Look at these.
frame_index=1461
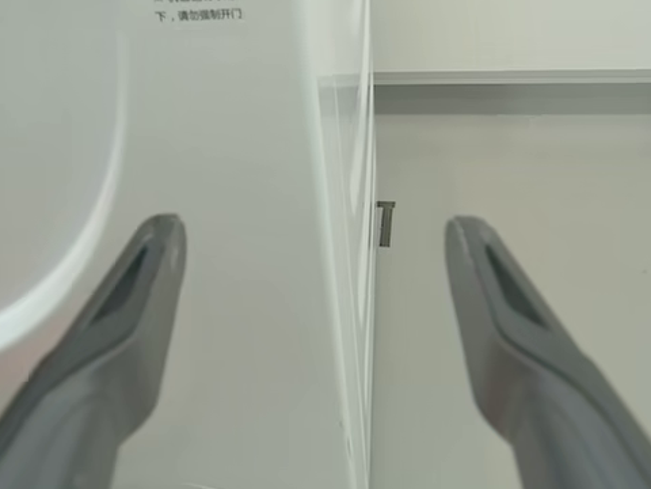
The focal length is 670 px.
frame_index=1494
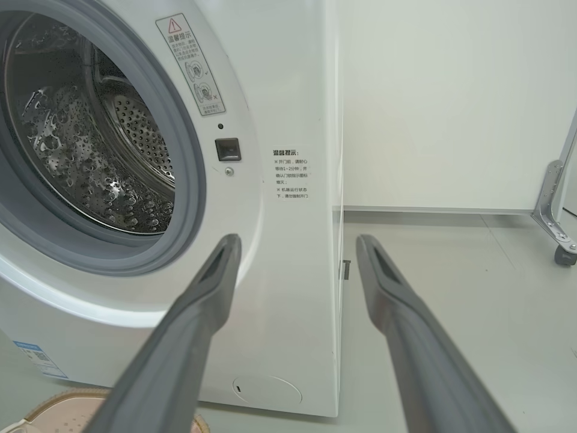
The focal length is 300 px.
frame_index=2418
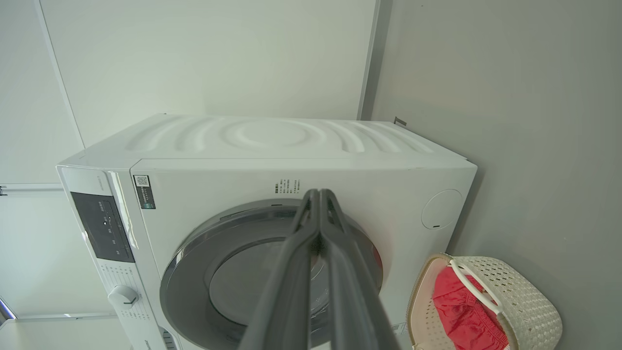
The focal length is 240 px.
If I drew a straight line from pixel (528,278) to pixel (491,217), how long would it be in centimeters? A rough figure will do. About 14 centimeters
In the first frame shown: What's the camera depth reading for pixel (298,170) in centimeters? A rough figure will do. About 25 centimeters
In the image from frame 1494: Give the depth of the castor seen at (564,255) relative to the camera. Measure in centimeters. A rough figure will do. About 73 centimeters
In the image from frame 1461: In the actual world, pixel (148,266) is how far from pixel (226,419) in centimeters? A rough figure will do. About 28 centimeters
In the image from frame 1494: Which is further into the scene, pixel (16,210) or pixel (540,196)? Pixel (540,196)
